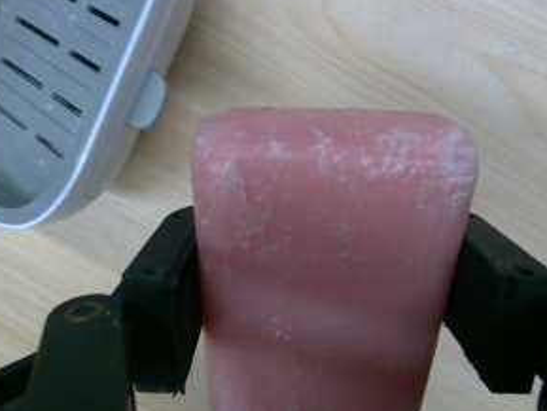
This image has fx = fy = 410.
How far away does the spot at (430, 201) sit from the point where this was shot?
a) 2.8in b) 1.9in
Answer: a)
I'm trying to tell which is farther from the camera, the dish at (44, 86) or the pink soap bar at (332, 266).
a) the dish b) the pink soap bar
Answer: a)
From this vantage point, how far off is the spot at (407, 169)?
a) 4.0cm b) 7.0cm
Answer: b)
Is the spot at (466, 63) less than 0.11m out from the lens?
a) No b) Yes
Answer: a)
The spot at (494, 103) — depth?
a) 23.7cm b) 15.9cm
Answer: b)
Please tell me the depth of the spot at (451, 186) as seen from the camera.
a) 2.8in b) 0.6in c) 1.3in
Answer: a)
